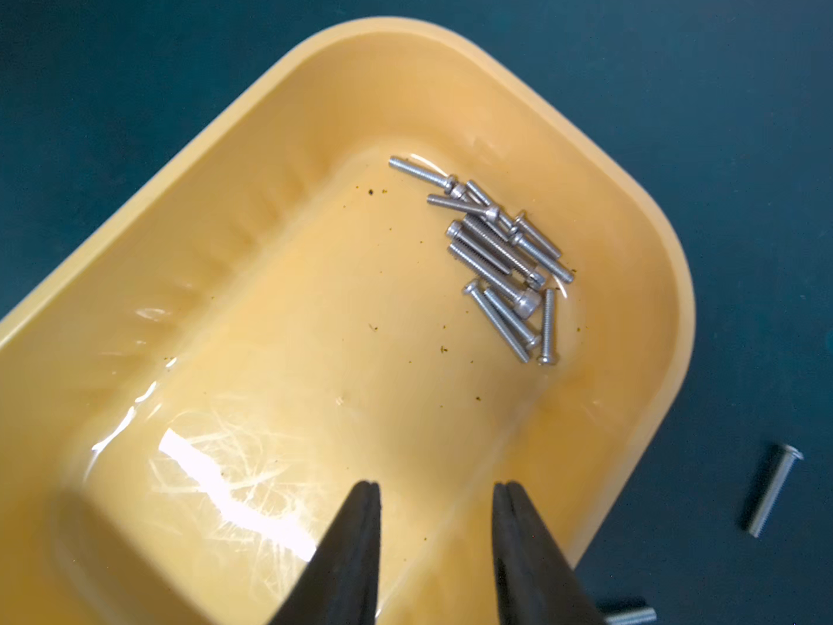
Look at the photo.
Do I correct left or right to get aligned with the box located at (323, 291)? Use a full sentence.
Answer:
The lateral correction needed for the box located at (323, 291) is to the left.
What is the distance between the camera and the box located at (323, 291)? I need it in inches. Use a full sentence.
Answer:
The depth of the box located at (323, 291) is 7.4 inches.
